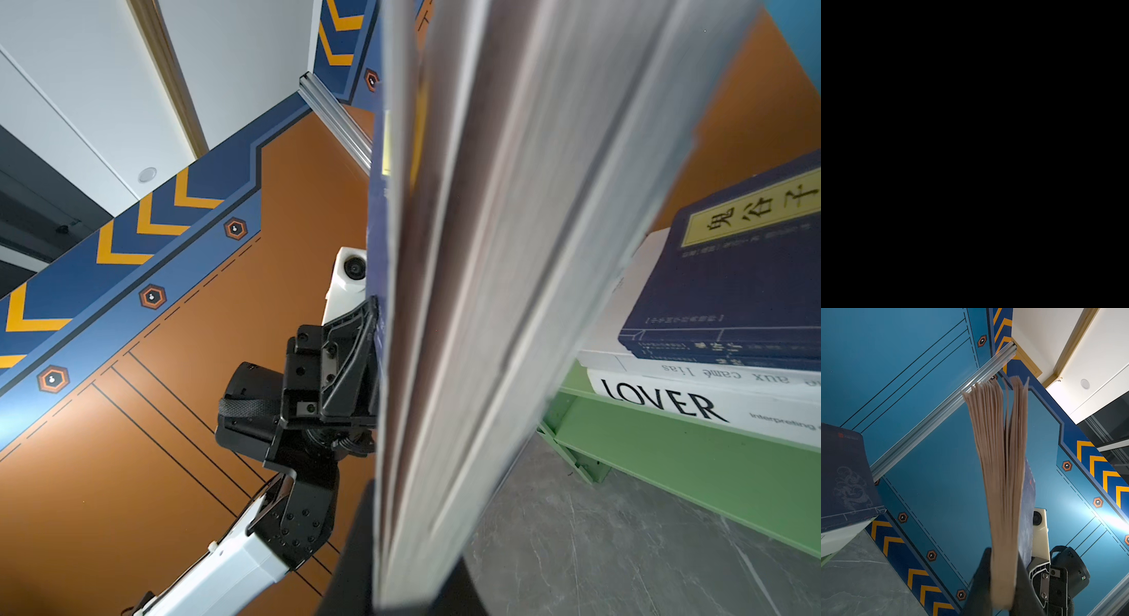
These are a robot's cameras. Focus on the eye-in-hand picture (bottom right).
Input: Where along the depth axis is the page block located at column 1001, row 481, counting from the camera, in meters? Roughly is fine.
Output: 0.08 meters
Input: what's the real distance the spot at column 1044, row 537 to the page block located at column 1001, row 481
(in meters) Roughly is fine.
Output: 0.24 meters
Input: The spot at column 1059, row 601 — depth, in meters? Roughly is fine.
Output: 0.23 meters
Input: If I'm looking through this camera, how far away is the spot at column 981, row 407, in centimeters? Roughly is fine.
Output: 8 centimeters
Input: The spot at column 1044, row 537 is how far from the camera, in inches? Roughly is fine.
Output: 10 inches
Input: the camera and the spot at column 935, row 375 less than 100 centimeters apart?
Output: yes
